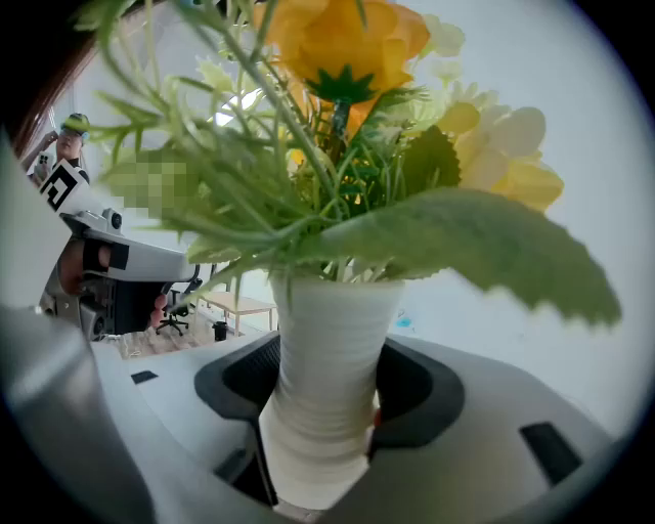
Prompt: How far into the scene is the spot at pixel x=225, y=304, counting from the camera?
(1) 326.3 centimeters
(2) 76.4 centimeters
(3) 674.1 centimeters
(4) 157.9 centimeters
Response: 4

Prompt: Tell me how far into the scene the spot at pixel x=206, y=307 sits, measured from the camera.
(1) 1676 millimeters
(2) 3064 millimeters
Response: 2

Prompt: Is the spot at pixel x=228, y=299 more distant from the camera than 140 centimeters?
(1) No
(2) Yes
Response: 2

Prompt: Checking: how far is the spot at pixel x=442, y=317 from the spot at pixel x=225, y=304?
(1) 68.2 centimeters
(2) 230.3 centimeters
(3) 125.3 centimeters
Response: 2

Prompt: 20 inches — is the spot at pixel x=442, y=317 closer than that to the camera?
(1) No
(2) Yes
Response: 1

